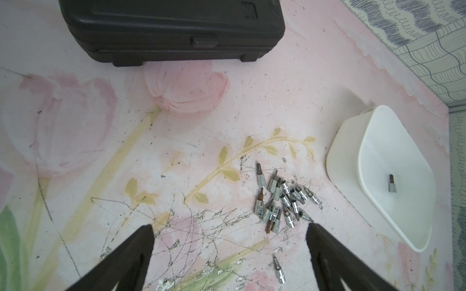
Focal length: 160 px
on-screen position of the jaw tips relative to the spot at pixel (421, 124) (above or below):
below
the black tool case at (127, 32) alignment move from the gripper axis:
left 9.0 cm and up 10.3 cm
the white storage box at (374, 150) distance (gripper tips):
41.9 cm
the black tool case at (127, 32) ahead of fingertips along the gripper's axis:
10.6 cm
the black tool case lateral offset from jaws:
left 9.0 cm
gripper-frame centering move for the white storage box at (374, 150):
right 32.1 cm and down 9.3 cm
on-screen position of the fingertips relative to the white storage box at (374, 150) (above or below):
below
